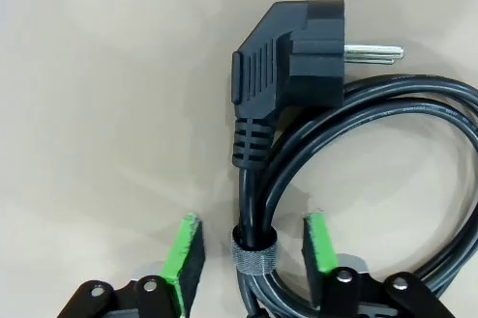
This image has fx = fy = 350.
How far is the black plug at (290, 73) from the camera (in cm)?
11.6
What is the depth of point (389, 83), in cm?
12.6
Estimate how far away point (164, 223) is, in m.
0.147
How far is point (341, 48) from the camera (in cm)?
10.3
